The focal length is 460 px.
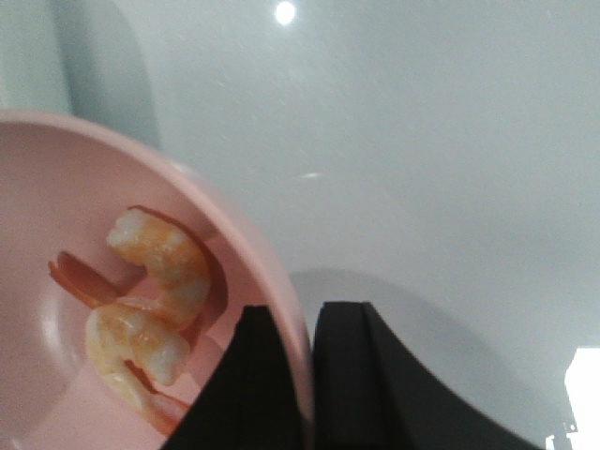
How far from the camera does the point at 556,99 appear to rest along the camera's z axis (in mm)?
158

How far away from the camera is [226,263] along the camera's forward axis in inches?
5.72

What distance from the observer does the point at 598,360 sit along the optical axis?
0.156 metres

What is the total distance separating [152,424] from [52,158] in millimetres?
89

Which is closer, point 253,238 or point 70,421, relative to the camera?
point 70,421

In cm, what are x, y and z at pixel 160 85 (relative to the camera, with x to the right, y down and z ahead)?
(-6.4, -6.0, 21.7)

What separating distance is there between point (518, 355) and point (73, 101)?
0.222 metres

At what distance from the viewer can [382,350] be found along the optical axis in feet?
0.289

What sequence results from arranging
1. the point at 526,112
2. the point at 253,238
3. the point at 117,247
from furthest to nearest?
the point at 253,238
the point at 526,112
the point at 117,247

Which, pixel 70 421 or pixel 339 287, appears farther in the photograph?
pixel 339 287

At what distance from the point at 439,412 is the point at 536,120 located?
12.6 cm

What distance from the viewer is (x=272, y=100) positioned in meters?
0.196

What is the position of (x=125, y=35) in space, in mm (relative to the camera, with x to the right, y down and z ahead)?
(-82, -85, 222)

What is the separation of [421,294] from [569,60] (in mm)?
95

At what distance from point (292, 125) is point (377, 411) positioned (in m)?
0.137

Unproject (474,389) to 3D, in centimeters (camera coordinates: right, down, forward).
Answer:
(6.5, 6.5, 17.2)

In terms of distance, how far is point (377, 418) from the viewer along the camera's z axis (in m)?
0.076

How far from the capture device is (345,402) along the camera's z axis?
0.079 metres

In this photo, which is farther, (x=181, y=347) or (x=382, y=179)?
(x=382, y=179)

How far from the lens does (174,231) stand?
141mm

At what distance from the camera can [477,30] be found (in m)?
0.166

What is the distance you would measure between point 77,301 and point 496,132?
15.6 centimetres

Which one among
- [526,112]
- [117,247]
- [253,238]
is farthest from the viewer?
[253,238]
